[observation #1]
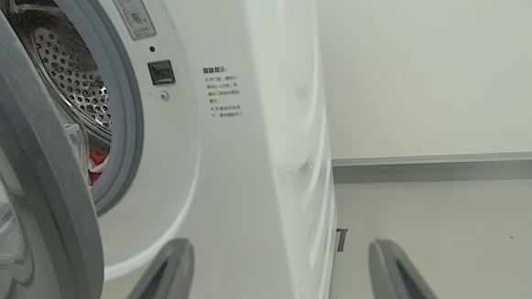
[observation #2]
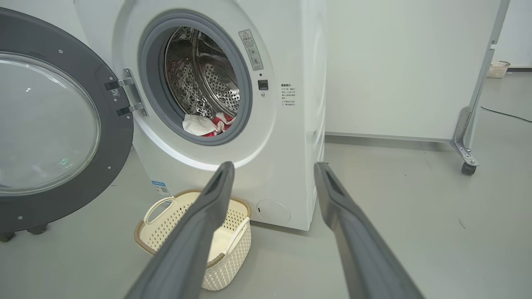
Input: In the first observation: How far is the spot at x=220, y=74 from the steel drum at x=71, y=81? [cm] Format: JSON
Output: {"result_cm": 21.9}
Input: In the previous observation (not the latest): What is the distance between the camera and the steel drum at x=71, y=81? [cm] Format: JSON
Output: {"result_cm": 51.9}
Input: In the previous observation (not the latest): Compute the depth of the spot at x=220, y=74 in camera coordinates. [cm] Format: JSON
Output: {"result_cm": 39.0}
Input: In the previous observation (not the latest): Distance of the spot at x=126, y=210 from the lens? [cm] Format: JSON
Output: {"result_cm": 49.0}
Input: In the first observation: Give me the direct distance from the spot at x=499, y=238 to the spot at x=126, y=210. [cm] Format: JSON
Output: {"result_cm": 69.5}
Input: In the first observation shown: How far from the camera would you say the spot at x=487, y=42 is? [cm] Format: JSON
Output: {"result_cm": 87.7}
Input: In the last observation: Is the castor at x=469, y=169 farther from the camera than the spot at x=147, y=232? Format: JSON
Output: {"result": true}
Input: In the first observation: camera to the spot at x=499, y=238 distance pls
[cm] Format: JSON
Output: {"result_cm": 83.2}
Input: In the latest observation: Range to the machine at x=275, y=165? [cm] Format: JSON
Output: {"result_cm": 51.3}
